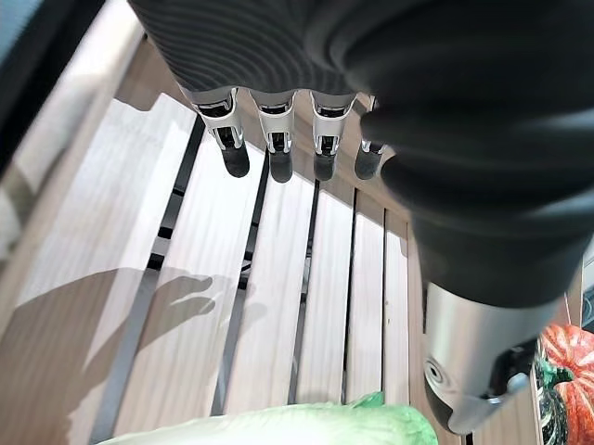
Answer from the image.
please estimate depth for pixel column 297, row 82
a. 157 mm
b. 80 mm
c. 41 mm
b
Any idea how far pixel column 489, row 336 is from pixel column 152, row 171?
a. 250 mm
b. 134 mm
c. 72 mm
a
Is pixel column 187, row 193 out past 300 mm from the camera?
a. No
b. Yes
a
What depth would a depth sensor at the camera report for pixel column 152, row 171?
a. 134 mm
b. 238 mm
b
